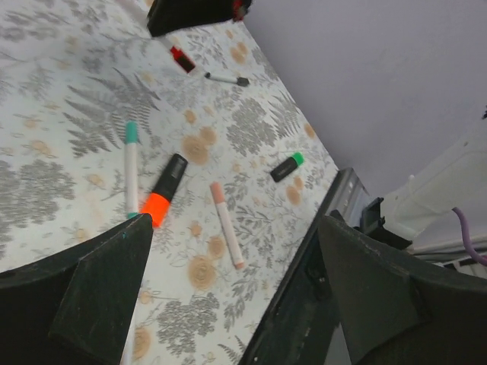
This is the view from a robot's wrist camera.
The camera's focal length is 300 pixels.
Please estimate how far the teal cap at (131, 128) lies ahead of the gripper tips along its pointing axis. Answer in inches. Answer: 7.8 in.
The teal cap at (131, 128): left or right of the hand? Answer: Left.
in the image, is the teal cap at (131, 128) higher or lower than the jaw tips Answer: Higher.
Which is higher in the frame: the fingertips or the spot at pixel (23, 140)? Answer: The spot at pixel (23, 140).
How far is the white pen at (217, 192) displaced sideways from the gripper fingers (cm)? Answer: 2.8 cm left.
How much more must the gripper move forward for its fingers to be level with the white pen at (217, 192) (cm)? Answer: 18.0 cm.
